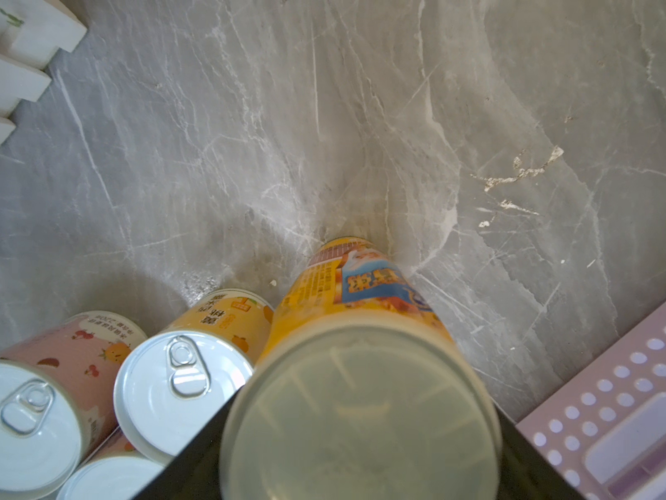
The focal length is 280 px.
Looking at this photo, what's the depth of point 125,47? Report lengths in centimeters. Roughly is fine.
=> 18cm
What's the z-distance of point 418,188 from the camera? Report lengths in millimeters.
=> 192mm
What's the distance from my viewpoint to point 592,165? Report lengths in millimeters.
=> 186mm
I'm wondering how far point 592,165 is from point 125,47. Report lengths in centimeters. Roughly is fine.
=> 32cm
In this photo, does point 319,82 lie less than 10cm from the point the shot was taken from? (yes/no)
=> no
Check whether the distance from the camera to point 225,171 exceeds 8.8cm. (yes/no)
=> yes
